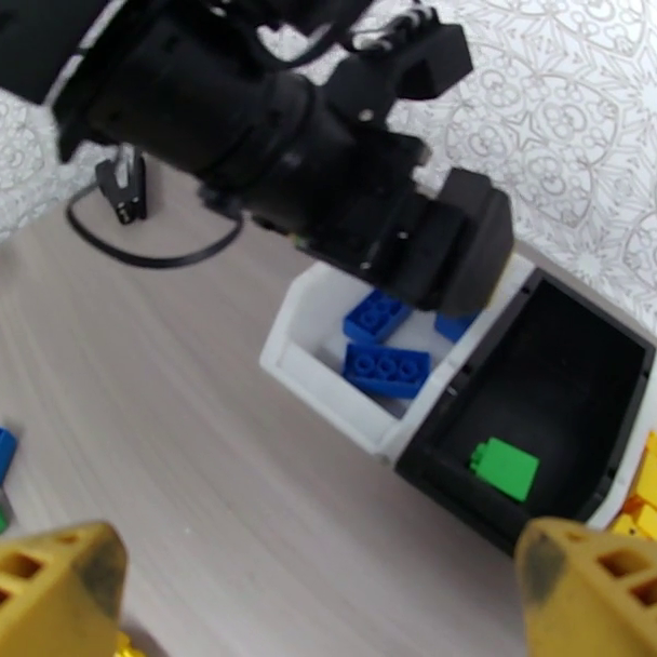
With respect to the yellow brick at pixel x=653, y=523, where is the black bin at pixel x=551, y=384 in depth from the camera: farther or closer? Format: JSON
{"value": "farther"}

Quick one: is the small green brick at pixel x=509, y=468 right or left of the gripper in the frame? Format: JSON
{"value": "right"}

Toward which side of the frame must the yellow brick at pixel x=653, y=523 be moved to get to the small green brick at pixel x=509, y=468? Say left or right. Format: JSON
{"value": "left"}

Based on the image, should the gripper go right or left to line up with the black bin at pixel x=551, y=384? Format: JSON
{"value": "right"}

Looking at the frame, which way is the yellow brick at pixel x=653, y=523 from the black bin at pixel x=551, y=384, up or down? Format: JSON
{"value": "down"}

